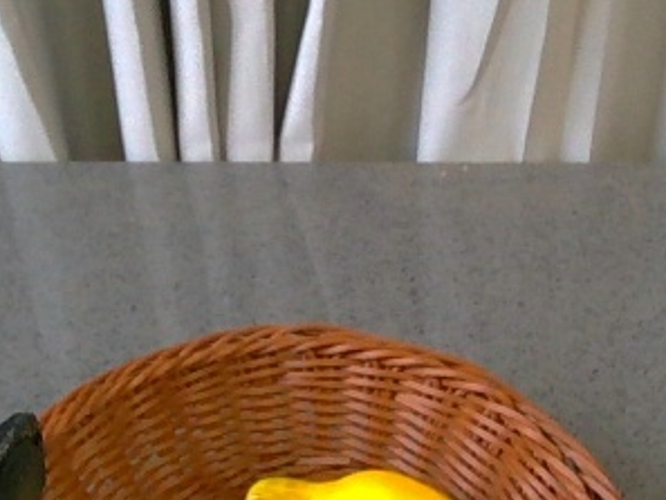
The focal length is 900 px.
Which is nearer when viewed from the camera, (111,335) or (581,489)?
(581,489)

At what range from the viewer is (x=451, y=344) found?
18.60 inches

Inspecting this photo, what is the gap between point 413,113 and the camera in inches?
25.08

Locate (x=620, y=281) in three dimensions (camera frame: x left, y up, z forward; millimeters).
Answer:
(-167, -18, 516)

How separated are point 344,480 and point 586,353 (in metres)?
0.18

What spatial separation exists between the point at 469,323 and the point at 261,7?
9.51 inches

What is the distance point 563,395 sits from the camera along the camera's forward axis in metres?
0.44

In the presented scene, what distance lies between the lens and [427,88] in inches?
23.87

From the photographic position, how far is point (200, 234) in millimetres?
566

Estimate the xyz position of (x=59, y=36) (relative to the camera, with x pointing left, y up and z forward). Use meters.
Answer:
(0.190, 0.148, 0.622)

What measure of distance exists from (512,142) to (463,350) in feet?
0.69

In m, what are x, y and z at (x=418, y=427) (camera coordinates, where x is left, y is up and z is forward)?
(-0.035, -0.072, 0.365)

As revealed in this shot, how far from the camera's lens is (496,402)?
0.34m

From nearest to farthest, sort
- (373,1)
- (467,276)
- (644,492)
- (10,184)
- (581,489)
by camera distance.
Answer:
(581,489), (644,492), (467,276), (373,1), (10,184)

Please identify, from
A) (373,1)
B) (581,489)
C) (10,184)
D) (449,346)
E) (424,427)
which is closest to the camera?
(581,489)

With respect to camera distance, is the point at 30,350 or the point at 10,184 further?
the point at 10,184

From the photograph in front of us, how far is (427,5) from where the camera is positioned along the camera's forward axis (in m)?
0.59

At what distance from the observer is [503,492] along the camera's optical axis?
1.111 feet

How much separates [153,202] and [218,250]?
7.6cm

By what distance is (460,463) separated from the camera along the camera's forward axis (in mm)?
353

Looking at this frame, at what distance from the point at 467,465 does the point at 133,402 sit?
13.4 centimetres

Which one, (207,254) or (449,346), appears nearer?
(449,346)

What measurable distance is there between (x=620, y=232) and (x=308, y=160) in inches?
8.59
